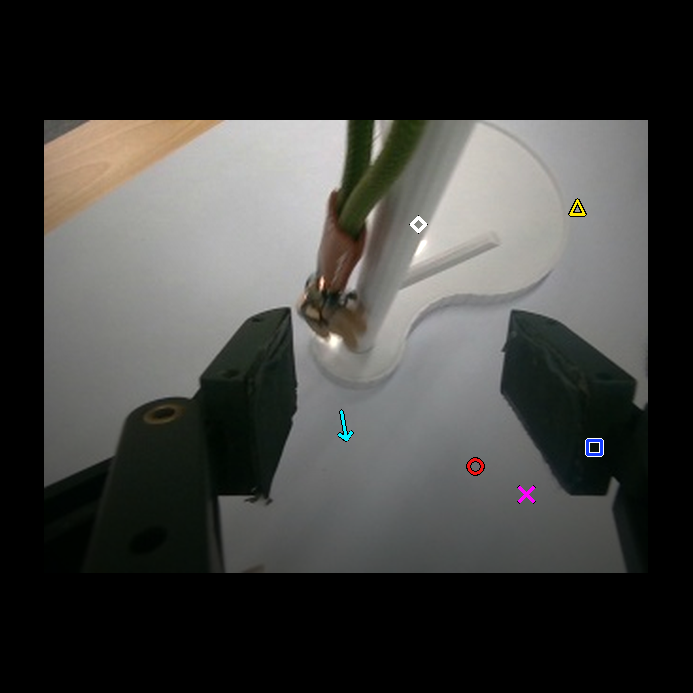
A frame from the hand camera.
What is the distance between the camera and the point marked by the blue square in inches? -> 3.0 in
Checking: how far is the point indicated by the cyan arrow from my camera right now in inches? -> 9.8 in
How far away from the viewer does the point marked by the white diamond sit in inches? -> 5.5 in
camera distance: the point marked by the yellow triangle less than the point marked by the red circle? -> no
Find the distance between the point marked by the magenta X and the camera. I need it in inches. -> 9.8 in
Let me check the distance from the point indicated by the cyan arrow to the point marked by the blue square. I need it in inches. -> 7.2 in
